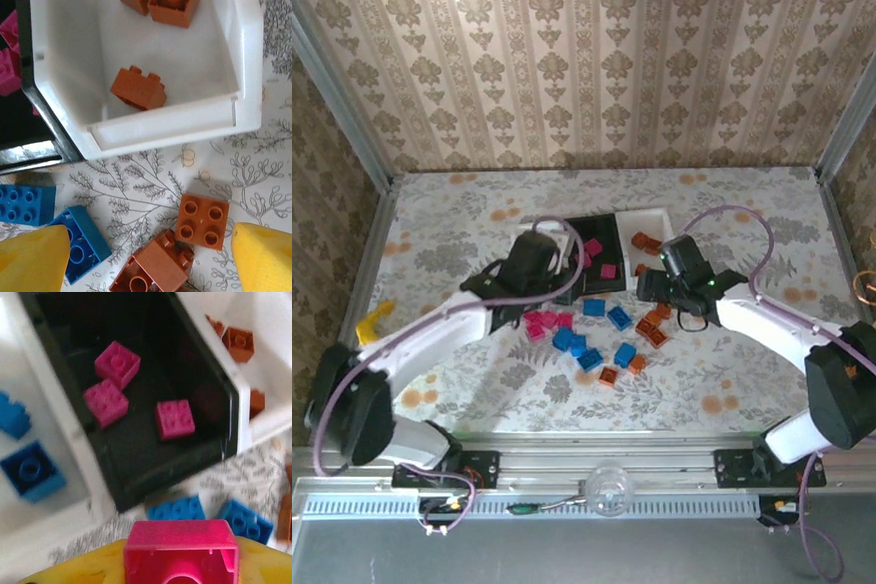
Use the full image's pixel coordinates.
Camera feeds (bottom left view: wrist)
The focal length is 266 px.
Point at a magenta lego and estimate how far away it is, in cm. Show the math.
Location: (182, 560)
Opposite edges: (125, 569), (238, 569)
Apparent size = 238 - 125 = 113 px
Actual size ≈ 3.1 cm
Depth = focal length × actual size / apparent size = 266 × 3.1 / 113 = 7.3 cm
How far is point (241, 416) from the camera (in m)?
0.22
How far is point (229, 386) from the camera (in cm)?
20.9
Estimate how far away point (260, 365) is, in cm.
32.4
